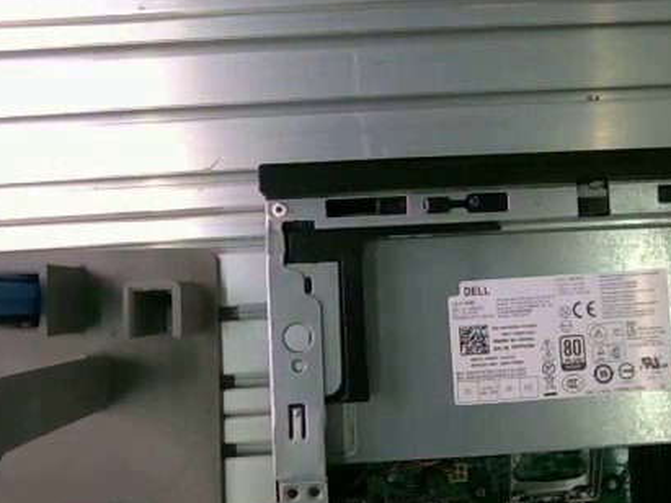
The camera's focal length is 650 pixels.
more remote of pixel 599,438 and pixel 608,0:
pixel 608,0
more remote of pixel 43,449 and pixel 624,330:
pixel 43,449
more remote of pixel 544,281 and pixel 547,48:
pixel 547,48
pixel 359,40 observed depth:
0.386 m
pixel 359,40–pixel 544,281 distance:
0.224 m
